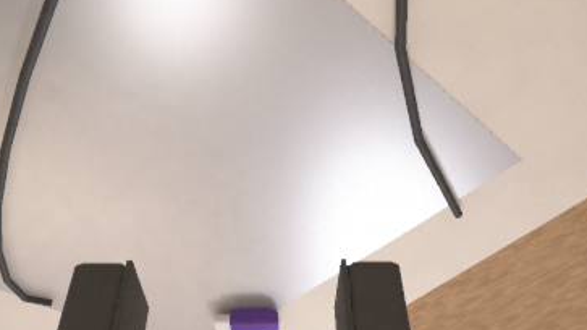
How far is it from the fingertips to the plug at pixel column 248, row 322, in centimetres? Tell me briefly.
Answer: My estimate: 20.6 cm.
